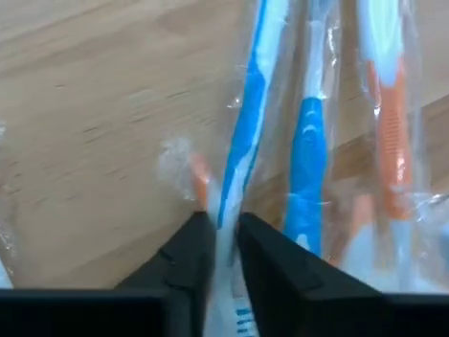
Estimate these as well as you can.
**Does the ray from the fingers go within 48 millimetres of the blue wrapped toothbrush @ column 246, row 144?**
yep

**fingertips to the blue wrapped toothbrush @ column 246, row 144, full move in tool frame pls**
8 millimetres to the right, 29 millimetres up and 7 millimetres forward

